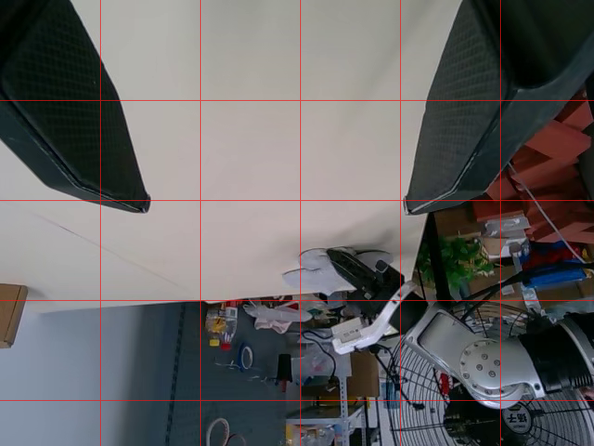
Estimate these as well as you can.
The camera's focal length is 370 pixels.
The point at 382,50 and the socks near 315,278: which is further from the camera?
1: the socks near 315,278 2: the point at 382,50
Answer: 1
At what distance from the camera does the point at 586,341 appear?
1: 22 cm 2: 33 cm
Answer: 2
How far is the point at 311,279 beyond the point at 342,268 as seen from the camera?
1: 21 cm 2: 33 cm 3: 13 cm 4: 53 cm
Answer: 3
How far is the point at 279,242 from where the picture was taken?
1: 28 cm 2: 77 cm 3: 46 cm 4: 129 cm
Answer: 3
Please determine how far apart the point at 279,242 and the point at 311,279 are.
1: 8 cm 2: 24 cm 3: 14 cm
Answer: 3
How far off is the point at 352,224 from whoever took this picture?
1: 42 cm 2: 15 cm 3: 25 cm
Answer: 1
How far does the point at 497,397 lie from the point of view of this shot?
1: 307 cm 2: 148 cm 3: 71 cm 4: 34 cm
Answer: 4
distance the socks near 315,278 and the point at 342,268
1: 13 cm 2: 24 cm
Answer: 1
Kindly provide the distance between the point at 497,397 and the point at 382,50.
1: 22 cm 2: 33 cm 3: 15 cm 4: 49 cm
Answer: 2
